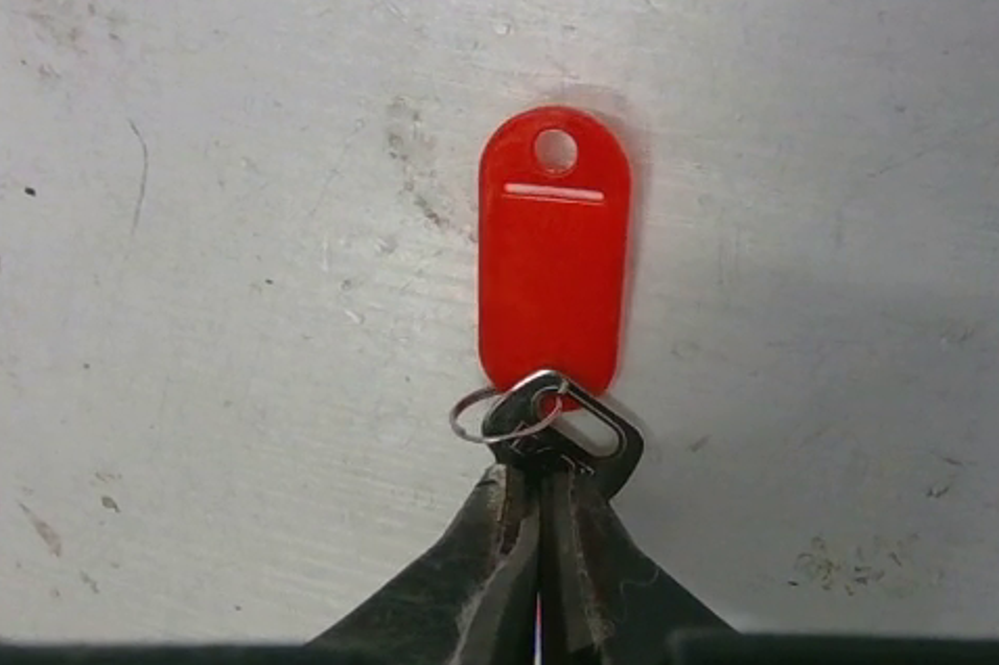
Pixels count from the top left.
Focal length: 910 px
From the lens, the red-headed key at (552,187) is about 5in away.
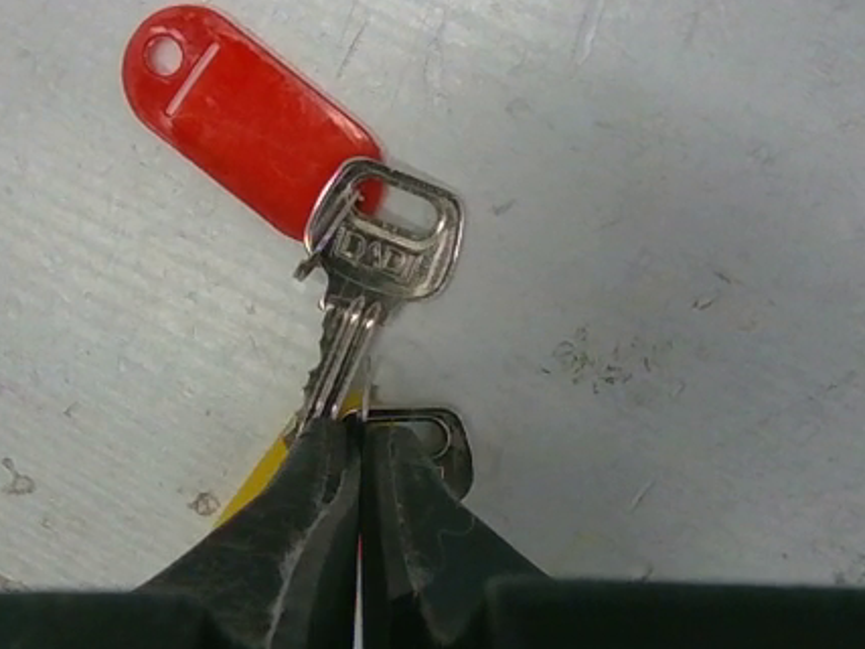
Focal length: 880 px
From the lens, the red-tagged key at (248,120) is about 6in away.
